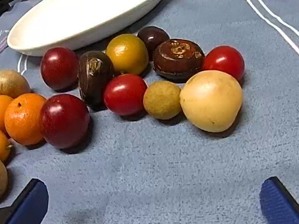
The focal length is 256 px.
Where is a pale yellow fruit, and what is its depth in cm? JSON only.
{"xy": [210, 100], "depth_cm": 14.3}
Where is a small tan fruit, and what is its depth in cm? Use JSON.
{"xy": [162, 99], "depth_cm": 16.4}
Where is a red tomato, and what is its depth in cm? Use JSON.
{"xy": [125, 95], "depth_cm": 17.5}
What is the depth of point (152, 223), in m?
0.12
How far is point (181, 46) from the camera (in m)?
0.20
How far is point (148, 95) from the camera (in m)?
0.17
